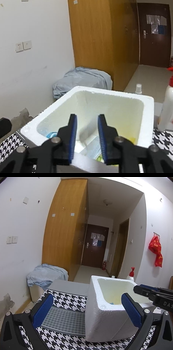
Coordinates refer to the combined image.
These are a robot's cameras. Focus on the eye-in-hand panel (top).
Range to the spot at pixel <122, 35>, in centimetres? 158.2 cm
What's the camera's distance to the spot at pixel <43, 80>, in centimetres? 125.3 cm
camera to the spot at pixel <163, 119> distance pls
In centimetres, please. 27.7 cm
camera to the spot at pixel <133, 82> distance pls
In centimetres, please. 233.7 cm
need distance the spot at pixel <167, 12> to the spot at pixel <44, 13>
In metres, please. 3.384 m
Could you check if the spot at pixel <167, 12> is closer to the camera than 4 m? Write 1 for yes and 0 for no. 1
